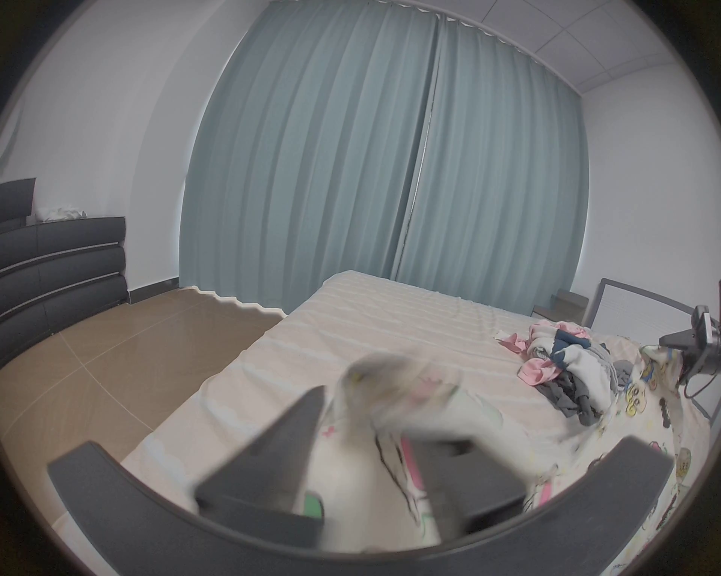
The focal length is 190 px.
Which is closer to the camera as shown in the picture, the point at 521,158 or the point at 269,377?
the point at 269,377

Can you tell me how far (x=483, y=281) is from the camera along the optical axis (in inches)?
48.54

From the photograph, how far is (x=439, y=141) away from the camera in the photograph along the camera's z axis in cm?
100.8

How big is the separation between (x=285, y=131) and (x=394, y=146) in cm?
70.8

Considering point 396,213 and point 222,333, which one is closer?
point 222,333

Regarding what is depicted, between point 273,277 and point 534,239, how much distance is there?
1955 millimetres

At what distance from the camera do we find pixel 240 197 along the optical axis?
1107 mm

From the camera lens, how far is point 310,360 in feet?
0.905

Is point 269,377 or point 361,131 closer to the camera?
point 269,377

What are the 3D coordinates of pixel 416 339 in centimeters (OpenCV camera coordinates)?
(12.6, 11.6, 41.7)

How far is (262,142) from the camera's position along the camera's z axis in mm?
1011

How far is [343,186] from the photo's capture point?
1.102 meters

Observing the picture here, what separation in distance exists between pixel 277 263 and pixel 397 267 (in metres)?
0.786

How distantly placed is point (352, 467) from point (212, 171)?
1671 millimetres

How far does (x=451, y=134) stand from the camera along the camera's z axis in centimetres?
98.1

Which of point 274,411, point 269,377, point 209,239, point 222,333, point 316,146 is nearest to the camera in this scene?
point 274,411

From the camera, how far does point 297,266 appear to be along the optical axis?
48.75 inches

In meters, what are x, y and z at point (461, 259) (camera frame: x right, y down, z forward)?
(0.671, -0.187, 1.192)

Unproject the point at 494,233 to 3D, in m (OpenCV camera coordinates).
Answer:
(0.932, -0.377, 1.152)

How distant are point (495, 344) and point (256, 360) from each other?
57.2 centimetres

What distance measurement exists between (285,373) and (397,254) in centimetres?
102.8

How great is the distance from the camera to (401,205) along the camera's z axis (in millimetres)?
1109

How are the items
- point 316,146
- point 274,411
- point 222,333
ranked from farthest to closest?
1. point 316,146
2. point 222,333
3. point 274,411
